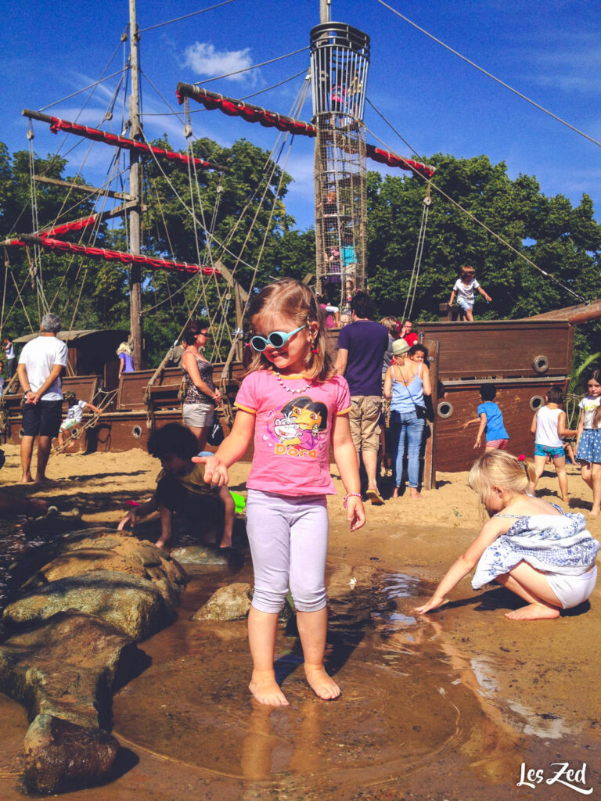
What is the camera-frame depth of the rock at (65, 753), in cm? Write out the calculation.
Edges: (24, 752), (119, 752)
True size across the view ≈ 30.6 cm
Apparent size = 119 - 24 = 95 px
Focal length ≈ 680 px
Distance = focal length × true size / apparent size = 680 × 30.6 / 95 = 219.0 cm
